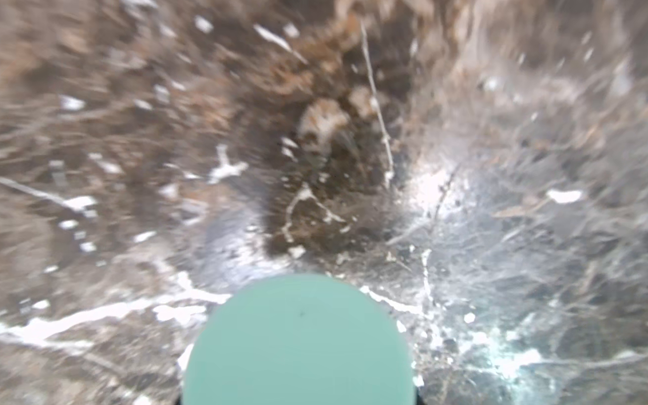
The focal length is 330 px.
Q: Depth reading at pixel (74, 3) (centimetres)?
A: Roughly 8.9 centimetres.
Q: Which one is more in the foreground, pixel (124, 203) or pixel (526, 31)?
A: Should be pixel (526, 31).
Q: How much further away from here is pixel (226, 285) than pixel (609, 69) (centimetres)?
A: Looks like 3.3 centimetres.
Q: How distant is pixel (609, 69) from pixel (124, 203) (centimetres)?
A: Somewhere around 15.5 centimetres.
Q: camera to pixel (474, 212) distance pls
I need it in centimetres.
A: 11.2 centimetres.
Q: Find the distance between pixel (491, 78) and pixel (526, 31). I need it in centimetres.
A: 1.4 centimetres or so.
